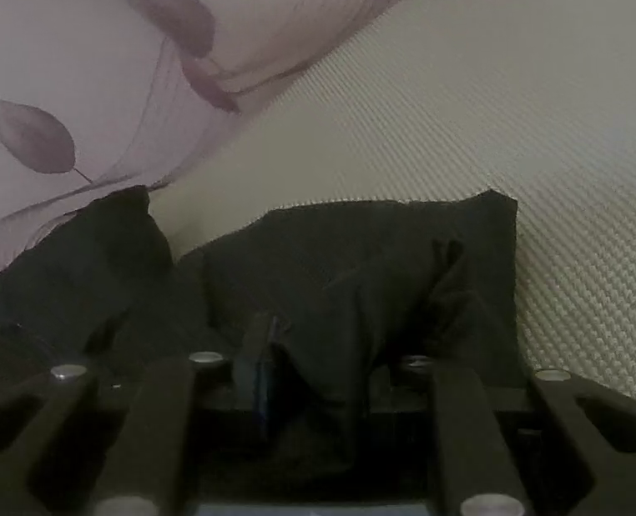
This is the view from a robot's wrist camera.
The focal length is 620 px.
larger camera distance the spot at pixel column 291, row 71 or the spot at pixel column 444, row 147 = The spot at pixel column 291, row 71.
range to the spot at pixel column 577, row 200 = 21.3 cm.
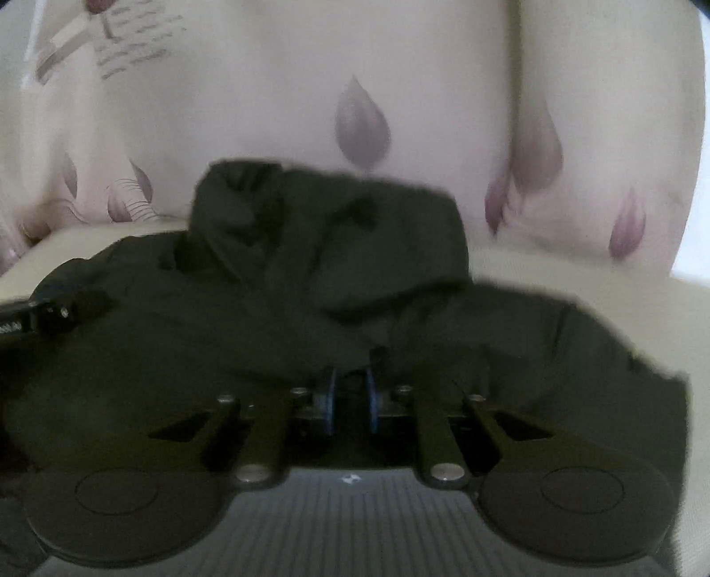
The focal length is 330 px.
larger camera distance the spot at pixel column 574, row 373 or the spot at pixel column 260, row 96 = The spot at pixel column 260, row 96.
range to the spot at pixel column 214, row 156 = 32.4 cm.
